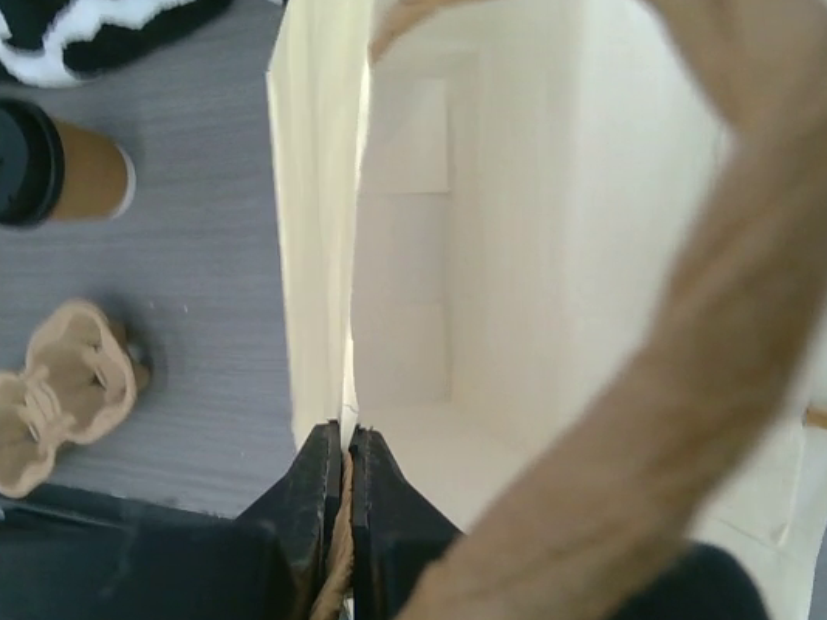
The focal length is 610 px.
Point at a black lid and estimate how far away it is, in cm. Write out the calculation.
Position in the image: (11, 158)
Endpoints: (10, 99), (10, 225)
Apparent size = 225 − 99 = 126 px
True size ≈ 8.2 cm
Distance = focal length × true size / apparent size = 610 × 8.2 / 126 = 39.7 cm
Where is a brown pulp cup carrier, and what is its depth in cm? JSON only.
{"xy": [79, 382], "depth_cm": 52.6}
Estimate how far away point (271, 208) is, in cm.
44.8
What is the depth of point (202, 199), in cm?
47.0
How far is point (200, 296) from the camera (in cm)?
48.4
